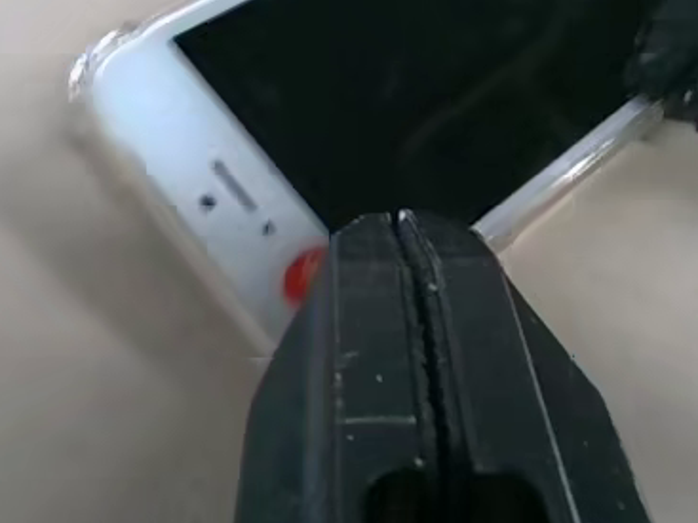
Out of point (571,115) and point (23,413), which is closer in? point (23,413)
Out of point (48,175) and point (662,183), which is closer in? point (48,175)
Out of point (25,522) and point (647,52), which is closer in? point (25,522)
Point (44,109) closer than 7.2 in to the lens? yes
Let me check the distance from point (571,115) to point (25,522). about 3.9 in
